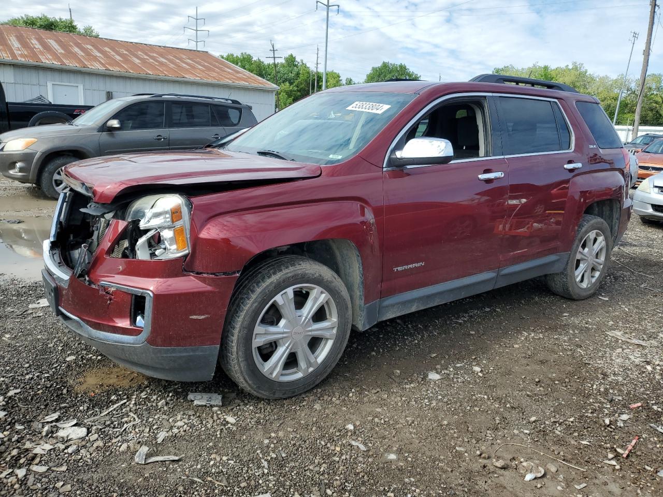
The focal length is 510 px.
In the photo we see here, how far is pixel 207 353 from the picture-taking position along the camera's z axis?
2627mm

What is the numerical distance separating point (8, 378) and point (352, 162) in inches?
94.9

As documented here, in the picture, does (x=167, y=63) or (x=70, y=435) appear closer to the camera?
(x=70, y=435)

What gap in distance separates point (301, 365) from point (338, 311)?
1.23ft

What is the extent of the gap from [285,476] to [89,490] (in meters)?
0.85

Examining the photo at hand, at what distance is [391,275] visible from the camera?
128 inches

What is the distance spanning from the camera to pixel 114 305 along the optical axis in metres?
2.54

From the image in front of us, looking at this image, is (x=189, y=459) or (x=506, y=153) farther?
(x=506, y=153)

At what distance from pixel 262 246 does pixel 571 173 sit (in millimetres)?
3000

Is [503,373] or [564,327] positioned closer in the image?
[503,373]

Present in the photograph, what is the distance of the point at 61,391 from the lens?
2922 mm

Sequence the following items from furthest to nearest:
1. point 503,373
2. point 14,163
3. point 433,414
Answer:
point 14,163 → point 503,373 → point 433,414

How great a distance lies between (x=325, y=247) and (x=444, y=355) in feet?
4.06

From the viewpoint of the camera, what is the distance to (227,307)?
2635mm

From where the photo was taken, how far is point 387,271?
321 centimetres

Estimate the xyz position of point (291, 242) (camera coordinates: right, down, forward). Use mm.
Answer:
(-212, -35, 2732)

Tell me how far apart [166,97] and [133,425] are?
7.79 meters

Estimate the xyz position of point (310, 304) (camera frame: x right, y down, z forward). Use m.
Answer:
(-0.12, 0.31, 2.88)

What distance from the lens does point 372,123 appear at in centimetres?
335

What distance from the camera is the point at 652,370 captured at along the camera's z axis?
3572 mm

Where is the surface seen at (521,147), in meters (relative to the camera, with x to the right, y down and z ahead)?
(1.50, -0.80, 4.02)

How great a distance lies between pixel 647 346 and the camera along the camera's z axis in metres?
3.97

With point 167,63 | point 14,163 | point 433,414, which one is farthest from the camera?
point 167,63
